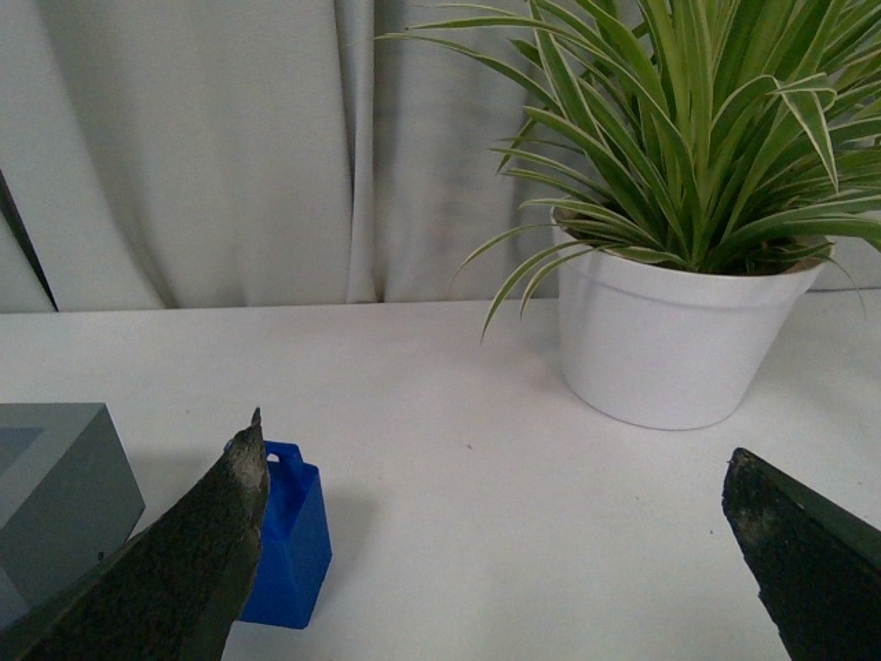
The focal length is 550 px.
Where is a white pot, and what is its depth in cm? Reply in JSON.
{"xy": [675, 338], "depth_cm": 34.5}
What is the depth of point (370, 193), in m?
0.48
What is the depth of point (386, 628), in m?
0.27
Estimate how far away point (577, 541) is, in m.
0.31
